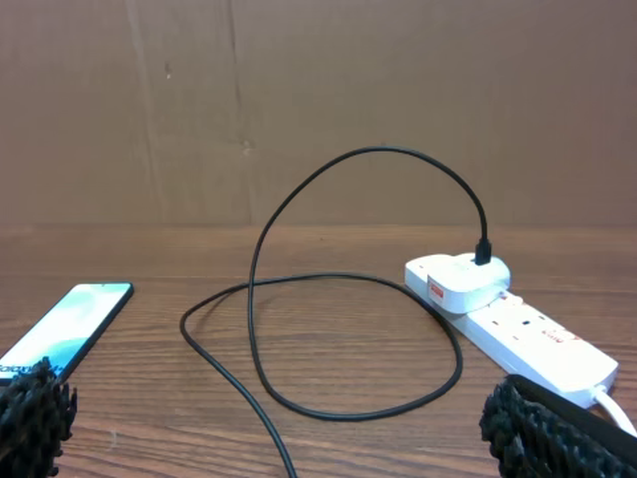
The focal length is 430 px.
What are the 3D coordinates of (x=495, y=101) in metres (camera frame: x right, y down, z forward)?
(0.220, -0.171, 0.551)

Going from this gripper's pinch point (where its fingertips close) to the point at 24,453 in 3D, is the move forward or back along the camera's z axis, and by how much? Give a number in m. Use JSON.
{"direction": "back", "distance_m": 0.019}

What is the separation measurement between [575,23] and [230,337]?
517 millimetres

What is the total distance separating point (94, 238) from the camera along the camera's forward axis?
2.091ft

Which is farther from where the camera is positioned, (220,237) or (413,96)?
(220,237)

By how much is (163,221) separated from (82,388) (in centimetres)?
35.5

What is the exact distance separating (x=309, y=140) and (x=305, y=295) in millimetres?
231

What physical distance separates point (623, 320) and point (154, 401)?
1.381 feet

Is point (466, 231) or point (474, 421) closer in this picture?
point (474, 421)

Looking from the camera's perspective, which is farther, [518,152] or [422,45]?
[518,152]

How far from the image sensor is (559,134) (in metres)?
0.56

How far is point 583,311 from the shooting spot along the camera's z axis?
1.400ft

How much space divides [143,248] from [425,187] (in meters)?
0.40

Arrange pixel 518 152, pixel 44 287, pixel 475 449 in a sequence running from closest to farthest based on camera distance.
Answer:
pixel 475 449 < pixel 44 287 < pixel 518 152

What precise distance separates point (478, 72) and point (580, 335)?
0.33 meters

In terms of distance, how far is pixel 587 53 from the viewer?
1.702 feet

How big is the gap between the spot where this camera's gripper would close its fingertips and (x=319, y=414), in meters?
0.25

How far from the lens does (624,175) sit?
57.1 centimetres

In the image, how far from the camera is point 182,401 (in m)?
0.34

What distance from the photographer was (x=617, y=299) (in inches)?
17.45

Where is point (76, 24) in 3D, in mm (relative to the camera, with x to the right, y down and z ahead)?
(-329, -291, 557)

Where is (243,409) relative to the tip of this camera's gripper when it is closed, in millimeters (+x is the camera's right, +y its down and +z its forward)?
(-51, 97, 235)

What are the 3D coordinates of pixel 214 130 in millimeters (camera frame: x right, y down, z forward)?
(-148, -153, 600)

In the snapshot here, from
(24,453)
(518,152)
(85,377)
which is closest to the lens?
(24,453)

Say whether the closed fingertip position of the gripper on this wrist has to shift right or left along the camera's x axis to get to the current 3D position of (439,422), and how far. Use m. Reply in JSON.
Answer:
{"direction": "right", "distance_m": 0.093}

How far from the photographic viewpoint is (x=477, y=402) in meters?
0.33

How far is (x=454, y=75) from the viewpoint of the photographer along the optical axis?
543mm
